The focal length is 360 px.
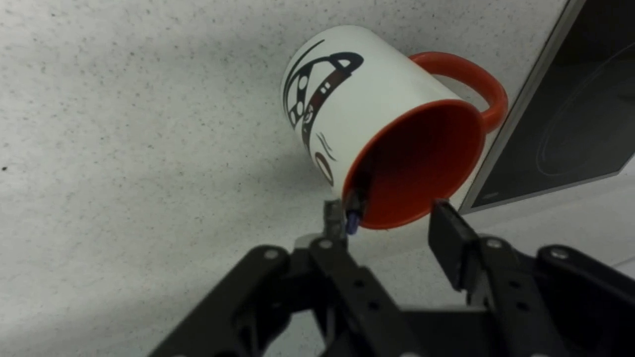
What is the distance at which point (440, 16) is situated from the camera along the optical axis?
24.5 cm

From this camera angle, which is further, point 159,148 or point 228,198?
point 228,198

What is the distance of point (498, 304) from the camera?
89 mm

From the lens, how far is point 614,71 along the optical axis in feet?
1.192

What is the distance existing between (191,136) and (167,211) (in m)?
0.065

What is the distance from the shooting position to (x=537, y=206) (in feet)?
1.664

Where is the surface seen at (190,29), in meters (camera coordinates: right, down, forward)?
(-0.067, -0.079, 0.190)

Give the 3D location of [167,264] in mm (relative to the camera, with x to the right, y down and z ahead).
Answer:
(-123, 69, 296)

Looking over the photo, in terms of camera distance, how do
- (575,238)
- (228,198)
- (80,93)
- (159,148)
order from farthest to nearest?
(575,238), (228,198), (159,148), (80,93)

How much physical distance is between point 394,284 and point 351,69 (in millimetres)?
311

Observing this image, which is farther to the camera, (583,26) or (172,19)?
(583,26)

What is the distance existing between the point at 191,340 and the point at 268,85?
174mm

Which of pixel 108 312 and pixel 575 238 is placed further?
pixel 575 238

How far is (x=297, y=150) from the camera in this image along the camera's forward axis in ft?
0.896

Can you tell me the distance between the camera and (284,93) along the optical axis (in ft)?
0.745

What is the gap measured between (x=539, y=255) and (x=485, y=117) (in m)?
0.098

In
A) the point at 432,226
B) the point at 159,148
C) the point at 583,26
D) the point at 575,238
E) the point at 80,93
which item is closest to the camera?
the point at 432,226

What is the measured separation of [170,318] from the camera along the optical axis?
1.123 feet

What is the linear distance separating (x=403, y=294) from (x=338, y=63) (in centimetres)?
32.2

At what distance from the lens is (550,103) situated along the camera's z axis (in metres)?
0.356

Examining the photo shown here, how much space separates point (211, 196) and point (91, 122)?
0.093 metres

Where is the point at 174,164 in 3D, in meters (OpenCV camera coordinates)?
(-0.095, -0.010, 0.239)

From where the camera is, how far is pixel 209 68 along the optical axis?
8.16 inches
